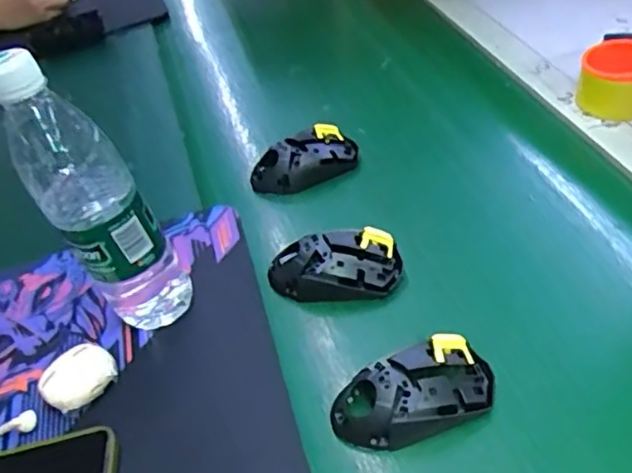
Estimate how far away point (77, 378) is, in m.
0.468
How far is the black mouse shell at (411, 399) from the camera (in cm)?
44.7
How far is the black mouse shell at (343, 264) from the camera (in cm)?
54.5
